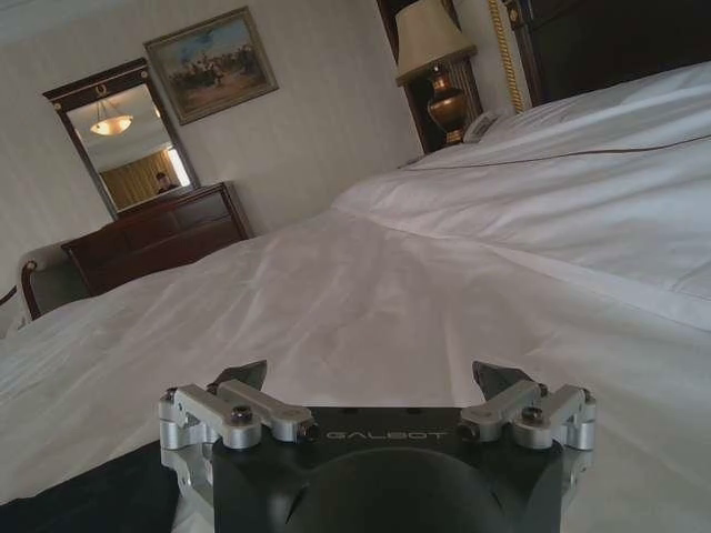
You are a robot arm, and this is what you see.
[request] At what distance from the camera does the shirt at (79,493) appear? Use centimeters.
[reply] 35.9 centimeters.
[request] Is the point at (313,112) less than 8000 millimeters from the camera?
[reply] Yes.
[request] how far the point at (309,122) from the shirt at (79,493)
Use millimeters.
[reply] 3318 millimeters.
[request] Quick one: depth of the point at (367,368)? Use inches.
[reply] 14.7 inches.
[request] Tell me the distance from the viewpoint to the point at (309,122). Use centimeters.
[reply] 339.5 centimeters.
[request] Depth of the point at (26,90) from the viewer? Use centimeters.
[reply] 304.0 centimeters.
